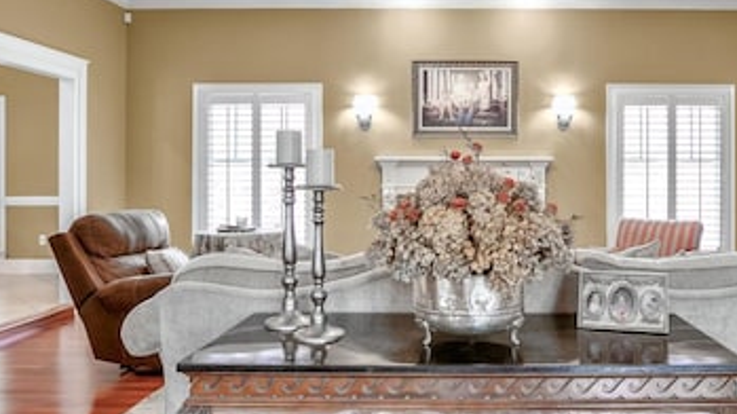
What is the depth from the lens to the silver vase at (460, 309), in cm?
189.1
